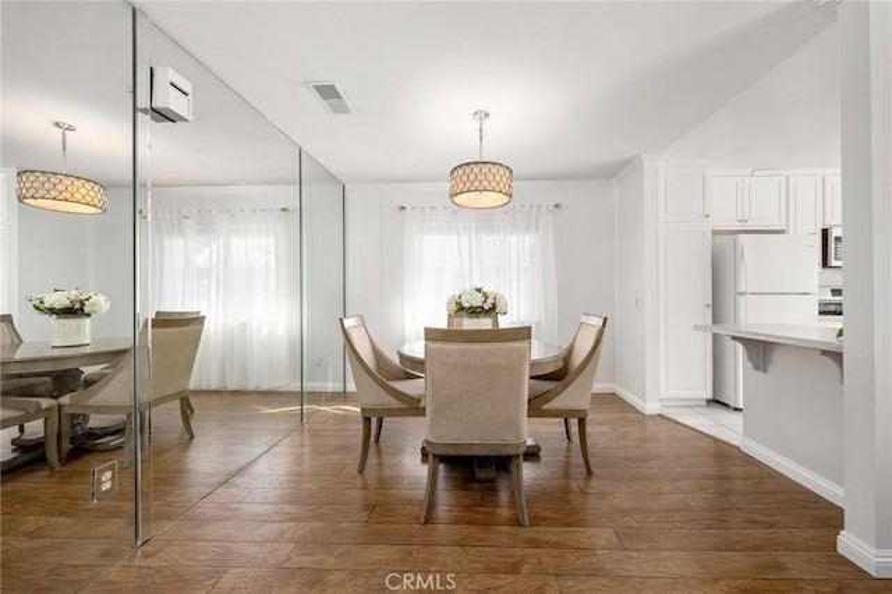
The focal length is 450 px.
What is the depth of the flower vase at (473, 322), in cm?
316.2
